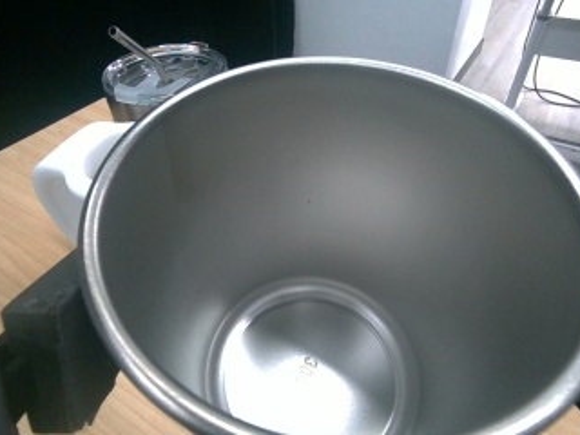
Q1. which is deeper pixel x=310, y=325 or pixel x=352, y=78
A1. Pixel x=310, y=325

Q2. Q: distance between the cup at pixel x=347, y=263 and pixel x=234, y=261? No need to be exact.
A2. Roughly 37 mm

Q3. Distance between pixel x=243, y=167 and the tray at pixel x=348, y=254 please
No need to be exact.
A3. I don't see any tray in this image.

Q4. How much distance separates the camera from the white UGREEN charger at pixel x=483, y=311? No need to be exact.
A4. There isn't a white UGREEN charger in this view.

